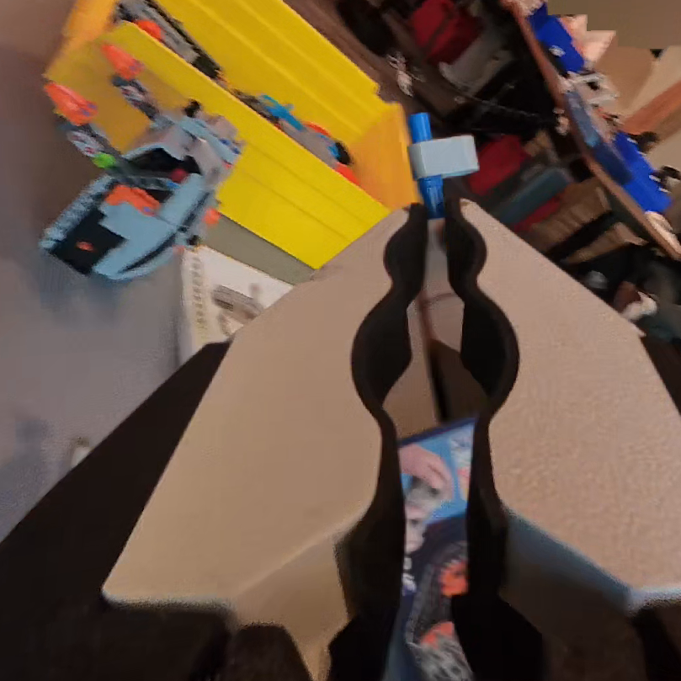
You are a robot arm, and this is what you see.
Query: What's the distance from my viewpoint to the spot at pixel (232, 61)?
Result: 66.0 cm from the camera.
Query: Range to the spot at pixel (534, 671)?
Result: It's roughly 40.2 cm from the lens.
Query: Report the depth value at the spot at pixel (169, 187).
Result: Close to 38.7 cm.
Query: Depth to the spot at pixel (69, 409), please.
Result: 39.8 cm.
Query: dist the spot at pixel (169, 187) to the spot at pixel (534, 671)?
Result: I get 34.5 cm.
Query: How far from the spot at pixel (212, 528) is the spot at pixel (379, 559)?
Result: It comes to 1.9 cm.
Query: Is the spot at pixel (212, 528) in excess of 16 cm from the lens? True or false?
Result: False
